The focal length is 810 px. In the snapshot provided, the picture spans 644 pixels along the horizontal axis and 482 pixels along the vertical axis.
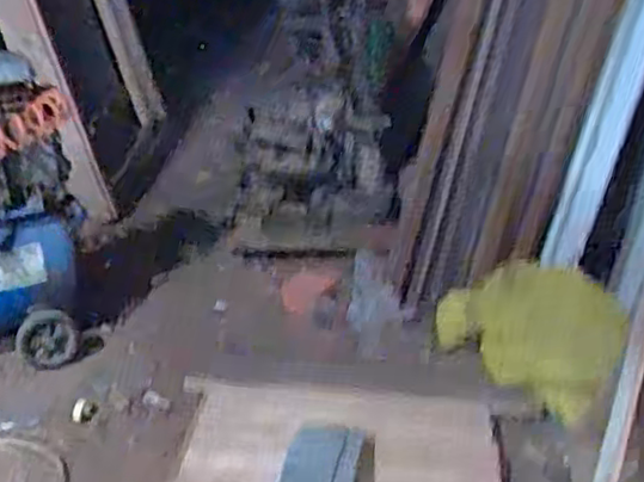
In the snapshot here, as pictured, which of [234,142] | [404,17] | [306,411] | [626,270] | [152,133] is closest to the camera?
[306,411]

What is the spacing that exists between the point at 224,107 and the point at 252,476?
1.147m

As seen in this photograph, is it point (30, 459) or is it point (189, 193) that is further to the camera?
point (189, 193)

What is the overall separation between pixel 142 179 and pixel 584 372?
1.340 meters

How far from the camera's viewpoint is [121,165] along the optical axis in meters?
2.292

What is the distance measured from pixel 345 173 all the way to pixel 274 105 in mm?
379

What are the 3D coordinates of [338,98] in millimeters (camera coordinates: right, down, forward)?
(41, -353, 1996)

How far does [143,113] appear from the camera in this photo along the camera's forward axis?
2.242m

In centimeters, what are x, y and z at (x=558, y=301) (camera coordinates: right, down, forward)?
(42.0, 10.7, 145.2)

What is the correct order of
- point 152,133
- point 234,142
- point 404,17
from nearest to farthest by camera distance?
point 404,17
point 234,142
point 152,133

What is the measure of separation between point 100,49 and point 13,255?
3.083ft

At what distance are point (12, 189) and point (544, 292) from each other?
966 mm

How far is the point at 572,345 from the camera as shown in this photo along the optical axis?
4.442 ft

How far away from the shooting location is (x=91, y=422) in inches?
53.76

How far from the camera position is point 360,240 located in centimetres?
179.1

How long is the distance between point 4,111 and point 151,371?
1.666ft

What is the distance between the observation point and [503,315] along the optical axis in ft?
4.667

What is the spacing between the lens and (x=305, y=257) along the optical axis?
1.872m

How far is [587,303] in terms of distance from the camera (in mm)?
1428

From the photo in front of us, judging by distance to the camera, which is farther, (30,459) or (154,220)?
(154,220)

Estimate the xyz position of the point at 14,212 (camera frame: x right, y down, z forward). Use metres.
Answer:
(-0.546, -0.050, 1.416)

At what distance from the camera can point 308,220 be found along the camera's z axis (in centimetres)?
186.8

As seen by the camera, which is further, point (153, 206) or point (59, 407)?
point (153, 206)
